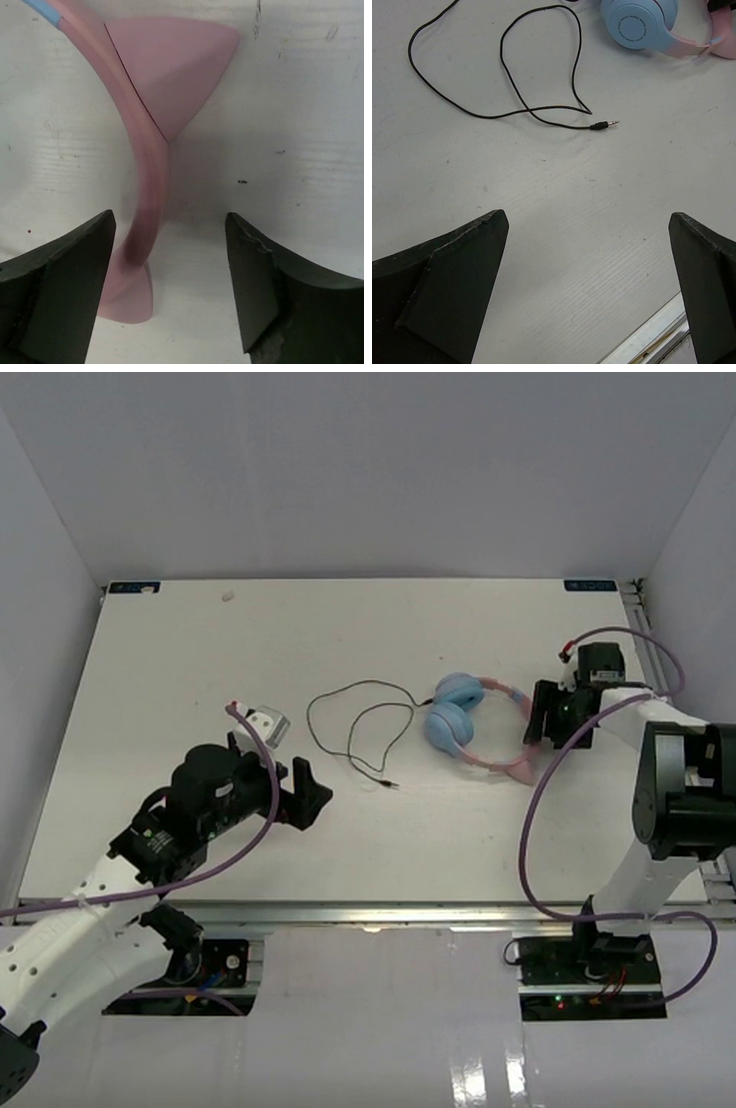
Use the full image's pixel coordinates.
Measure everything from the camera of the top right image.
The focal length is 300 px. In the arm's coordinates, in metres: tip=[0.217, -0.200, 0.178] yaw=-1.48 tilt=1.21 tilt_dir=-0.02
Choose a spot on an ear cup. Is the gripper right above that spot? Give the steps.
Ear cup: pixel (640, 21)
Going straight down, the gripper lands at: (545, 248)
Offset right in the image ~ 0.082 m
Offset up in the image ~ 0.246 m
Image right, in the arm's axes = (cos(yaw), sin(yaw)) = (cos(-1.48), sin(-1.48)) = (0.091, -0.996)
Image up, in the arm's axes = (-sin(yaw), cos(yaw)) = (0.996, 0.091)
Move = offset right * image right + offset up * image up = 0.082 * (0.091, -0.996) + 0.246 * (0.996, 0.091) = (0.252, -0.059) m
New position = tip + move = (0.217, -0.200) + (0.252, -0.059) = (0.469, -0.259) m
Distance to move = sqrt(0.252**2 + (-0.059)**2) = 0.259 m
Lined up (within 0.02 m)? 0.259 >= 0.02, so no
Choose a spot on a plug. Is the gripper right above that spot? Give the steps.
Plug: pixel (605, 125)
Going straight down, the gripper lands at: (545, 248)
Offset right in the image ~ 0.059 m
Offset up in the image ~ 0.140 m
Image right, in the arm's axes = (cos(yaw), sin(yaw)) = (cos(-1.48), sin(-1.48)) = (0.091, -0.996)
Image up, in the arm's axes = (-sin(yaw), cos(yaw)) = (0.996, 0.091)
Move = offset right * image right + offset up * image up = 0.059 * (0.091, -0.996) + 0.140 * (0.996, 0.091) = (0.145, -0.046) m
New position = tip + move = (0.217, -0.200) + (0.145, -0.046) = (0.362, -0.246) m
Distance to move = sqrt(0.145**2 + (-0.046)**2) = 0.152 m
Lined up (within 0.02 m)? 0.152 >= 0.02, so no
